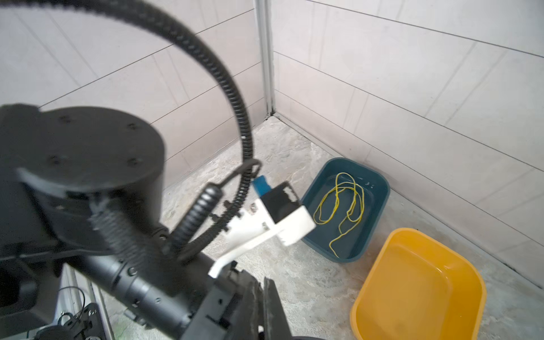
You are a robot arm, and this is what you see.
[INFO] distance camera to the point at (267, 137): 67.9 cm
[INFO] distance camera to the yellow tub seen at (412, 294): 39.7 cm
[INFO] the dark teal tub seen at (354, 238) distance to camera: 46.3 cm
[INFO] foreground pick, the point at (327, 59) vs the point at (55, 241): The point at (55, 241)
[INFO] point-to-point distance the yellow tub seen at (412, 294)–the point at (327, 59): 53.8 cm
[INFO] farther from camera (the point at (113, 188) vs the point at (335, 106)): The point at (335, 106)
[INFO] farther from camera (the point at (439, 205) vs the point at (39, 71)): The point at (439, 205)
